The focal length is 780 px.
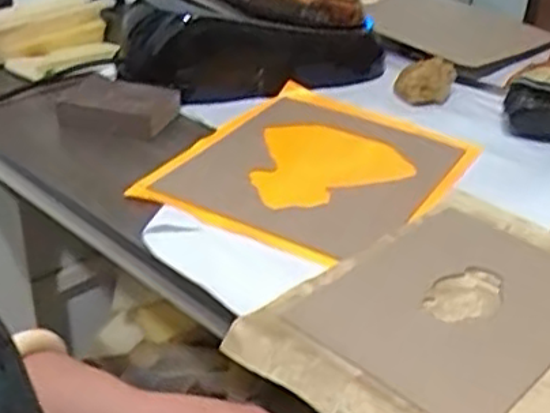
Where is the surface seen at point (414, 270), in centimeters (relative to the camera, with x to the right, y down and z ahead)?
(10.1, 4.6, 56.1)

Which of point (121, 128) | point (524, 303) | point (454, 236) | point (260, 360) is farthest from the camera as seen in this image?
point (121, 128)

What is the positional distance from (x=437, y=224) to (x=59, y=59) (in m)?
0.479

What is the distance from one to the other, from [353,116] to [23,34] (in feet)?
1.247

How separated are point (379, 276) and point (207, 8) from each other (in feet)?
1.176

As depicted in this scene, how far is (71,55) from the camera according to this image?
2.862 ft

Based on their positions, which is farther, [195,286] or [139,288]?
[139,288]

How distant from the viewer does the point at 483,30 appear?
0.928 m

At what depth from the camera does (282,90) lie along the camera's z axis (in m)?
0.785

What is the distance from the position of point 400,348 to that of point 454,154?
0.896ft

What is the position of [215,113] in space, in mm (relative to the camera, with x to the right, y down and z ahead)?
(-59, -93, 778)

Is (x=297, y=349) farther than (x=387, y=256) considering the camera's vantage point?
No

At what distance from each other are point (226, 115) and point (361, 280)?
283mm

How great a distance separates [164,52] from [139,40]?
0.104ft

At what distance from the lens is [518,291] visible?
544 mm

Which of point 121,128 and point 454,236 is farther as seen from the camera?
point 121,128

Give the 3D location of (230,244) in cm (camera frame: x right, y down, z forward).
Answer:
(-3.3, 2.8, 57.8)

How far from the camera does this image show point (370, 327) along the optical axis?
514 mm

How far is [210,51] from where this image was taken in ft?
2.620

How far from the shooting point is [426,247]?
0.586 meters

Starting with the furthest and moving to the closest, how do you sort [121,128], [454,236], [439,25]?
[439,25], [121,128], [454,236]

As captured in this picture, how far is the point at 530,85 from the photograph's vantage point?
0.721 m

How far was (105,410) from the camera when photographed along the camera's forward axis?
0.406m
